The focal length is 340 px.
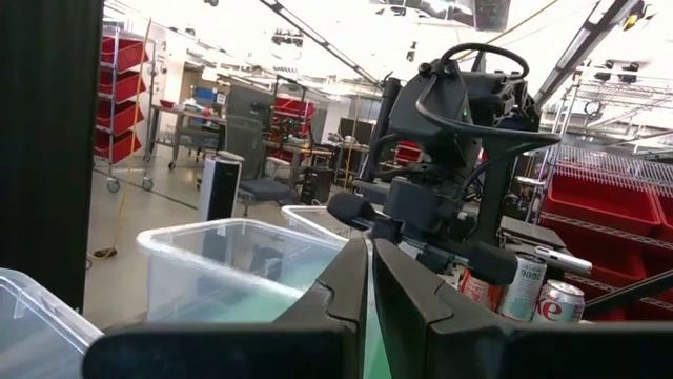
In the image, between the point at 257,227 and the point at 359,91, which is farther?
the point at 359,91

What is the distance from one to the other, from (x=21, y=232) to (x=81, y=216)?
0.263 m

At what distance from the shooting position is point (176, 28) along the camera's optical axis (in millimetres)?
5011

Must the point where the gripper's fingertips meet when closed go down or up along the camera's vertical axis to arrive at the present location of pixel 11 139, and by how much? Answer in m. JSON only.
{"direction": "up", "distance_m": 0.206}

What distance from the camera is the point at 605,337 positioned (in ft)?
0.114

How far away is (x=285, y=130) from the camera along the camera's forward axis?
505.7cm

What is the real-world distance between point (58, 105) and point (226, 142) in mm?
1811

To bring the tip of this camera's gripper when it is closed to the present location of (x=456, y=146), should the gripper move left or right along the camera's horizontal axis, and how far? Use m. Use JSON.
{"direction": "right", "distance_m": 0.103}

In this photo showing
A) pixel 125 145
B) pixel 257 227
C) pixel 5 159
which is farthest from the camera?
pixel 125 145

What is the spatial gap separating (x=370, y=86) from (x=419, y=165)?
18.355 ft

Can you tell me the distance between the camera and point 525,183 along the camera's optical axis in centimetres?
248.8

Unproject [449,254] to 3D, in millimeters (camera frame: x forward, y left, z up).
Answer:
(321, -104, -58)

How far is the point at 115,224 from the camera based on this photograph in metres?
2.810

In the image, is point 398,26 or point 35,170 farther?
point 398,26

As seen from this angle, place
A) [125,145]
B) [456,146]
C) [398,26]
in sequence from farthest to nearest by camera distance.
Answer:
[398,26], [125,145], [456,146]

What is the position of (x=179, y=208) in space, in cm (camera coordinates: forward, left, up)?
(356.1, 168.0, -16.8)

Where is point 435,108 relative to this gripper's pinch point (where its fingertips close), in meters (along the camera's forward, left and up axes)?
(0.181, -0.072, 0.091)

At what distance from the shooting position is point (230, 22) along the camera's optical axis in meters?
5.240

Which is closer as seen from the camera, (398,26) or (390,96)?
(390,96)

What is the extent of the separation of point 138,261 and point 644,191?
3317 mm

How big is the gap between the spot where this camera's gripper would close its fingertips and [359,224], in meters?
0.259

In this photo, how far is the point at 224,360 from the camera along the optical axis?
0.035m

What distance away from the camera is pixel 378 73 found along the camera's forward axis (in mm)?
5429

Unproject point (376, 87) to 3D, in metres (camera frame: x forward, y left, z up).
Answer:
(5.652, -0.624, 1.741)

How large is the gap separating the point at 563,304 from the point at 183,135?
17.595ft

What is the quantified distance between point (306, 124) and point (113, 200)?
9.143 ft

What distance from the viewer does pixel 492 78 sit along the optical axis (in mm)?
353
